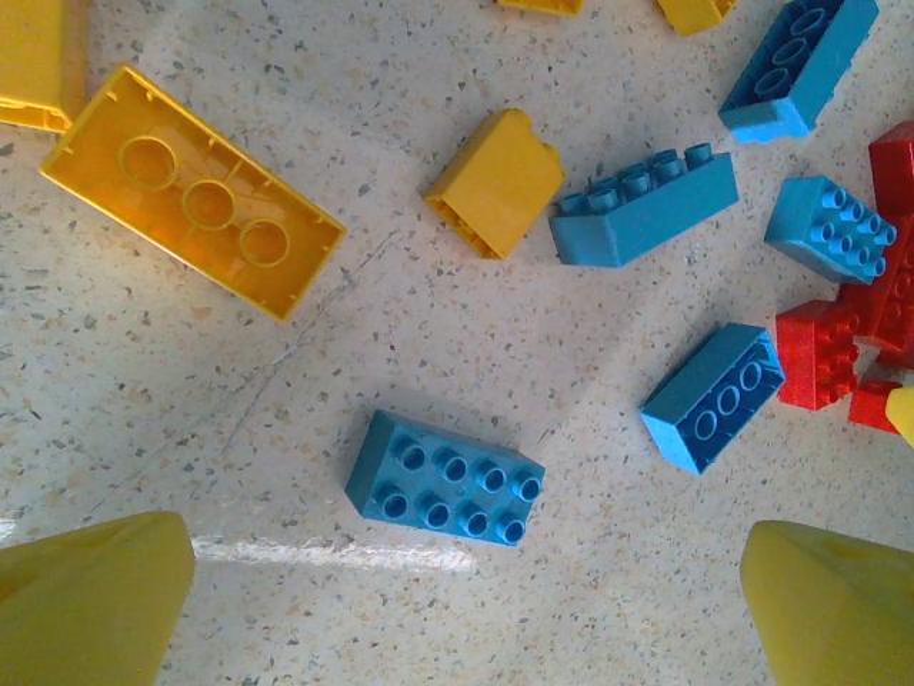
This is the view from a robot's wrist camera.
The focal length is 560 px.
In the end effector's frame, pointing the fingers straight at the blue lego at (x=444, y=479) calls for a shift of 0.7 centimetres to the left and 5.2 centimetres down.
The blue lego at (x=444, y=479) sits 9.3 centimetres from the gripper's fingertips.
